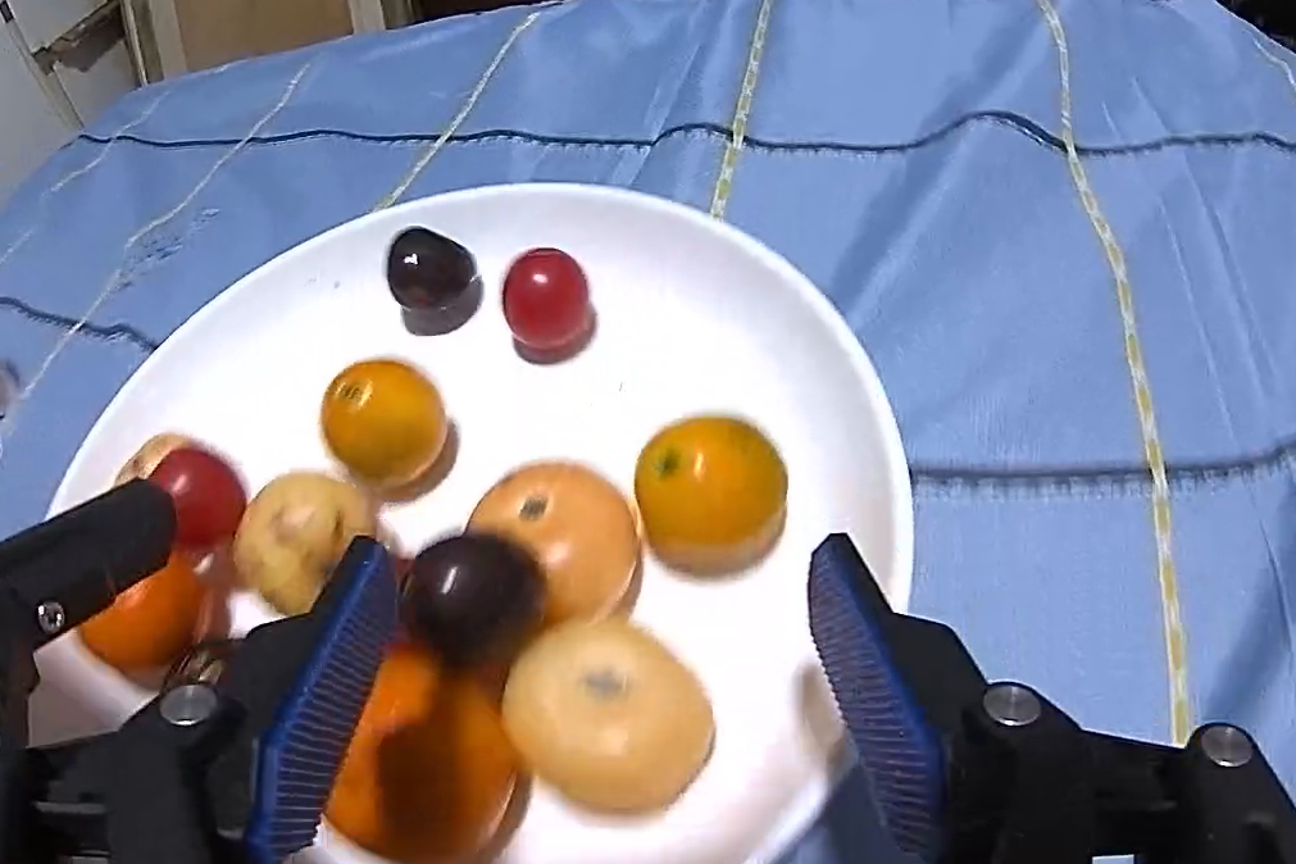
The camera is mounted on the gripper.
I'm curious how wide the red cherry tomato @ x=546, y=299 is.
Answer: 27mm.
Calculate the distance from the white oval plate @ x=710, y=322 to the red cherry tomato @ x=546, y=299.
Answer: 51mm.
